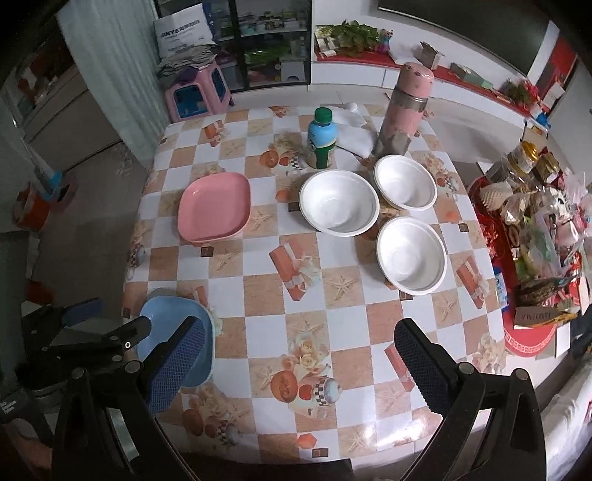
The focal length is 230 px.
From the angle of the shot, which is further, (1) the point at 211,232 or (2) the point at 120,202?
(2) the point at 120,202

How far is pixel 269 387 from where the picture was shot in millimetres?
293

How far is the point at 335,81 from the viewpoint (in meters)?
1.278

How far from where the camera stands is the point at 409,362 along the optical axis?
3.50 inches

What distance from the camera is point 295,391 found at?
0.955 feet

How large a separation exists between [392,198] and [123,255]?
1.228 metres

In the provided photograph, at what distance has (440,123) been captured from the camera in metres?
1.274

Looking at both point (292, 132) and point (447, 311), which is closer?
point (447, 311)

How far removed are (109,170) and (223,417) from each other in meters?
1.773

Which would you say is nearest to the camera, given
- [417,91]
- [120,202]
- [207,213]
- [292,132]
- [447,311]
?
[417,91]

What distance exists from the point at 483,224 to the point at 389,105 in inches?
20.40

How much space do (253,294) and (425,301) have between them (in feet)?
0.924

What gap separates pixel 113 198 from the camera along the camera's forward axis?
1.074 metres

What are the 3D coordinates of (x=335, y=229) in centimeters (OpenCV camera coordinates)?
(6.1, -4.0, 37.6)

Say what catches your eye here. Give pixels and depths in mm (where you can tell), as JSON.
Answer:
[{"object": "green-capped bottle", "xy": [322, 139], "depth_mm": 349}, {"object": "pink thermos", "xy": [407, 111], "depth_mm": 301}, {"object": "checkered tablecloth", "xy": [325, 303], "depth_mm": 338}, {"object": "pink stool", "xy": [196, 94]}, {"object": "pink square plate", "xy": [214, 202], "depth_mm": 400}]

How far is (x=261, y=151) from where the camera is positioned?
17.52 inches

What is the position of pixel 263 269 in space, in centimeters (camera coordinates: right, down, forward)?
(-5.4, 2.6, 35.7)

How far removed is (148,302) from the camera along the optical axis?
0.984ft
